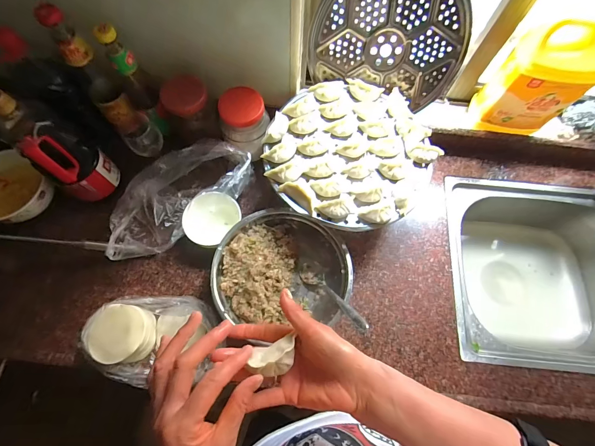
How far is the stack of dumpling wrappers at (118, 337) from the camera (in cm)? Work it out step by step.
Endpoints: (81, 334), (156, 334)
Actual size ≈ 12.9 cm
Size in the image = 156 - 81 = 75 px
Focal length ≈ 300 px
Depth = focal length * actual size / size in the image = 300 * 12.9 / 75 = 51.6 cm
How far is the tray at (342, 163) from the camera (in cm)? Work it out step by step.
Endpoints: (261, 154), (443, 154)
Actual size ≈ 33.6 cm
Size in the image = 443 - 261 = 182 px
Depth = focal length * actual size / size in the image = 300 * 33.6 / 182 = 55.4 cm
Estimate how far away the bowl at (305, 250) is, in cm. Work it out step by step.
Endpoints: (210, 268), (353, 268)
Actual size ≈ 26.8 cm
Size in the image = 353 - 210 = 143 px
Depth = focal length * actual size / size in the image = 300 * 26.8 / 143 = 56.2 cm
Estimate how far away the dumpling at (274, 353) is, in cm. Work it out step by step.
Endpoints: (245, 368), (294, 348)
Actual size ≈ 5.6 cm
Size in the image = sqrt((294 - 245)^2 + (368 - 348)^2) = 53 px
Depth = focal length * actual size / size in the image = 300 * 5.6 / 53 = 31.7 cm
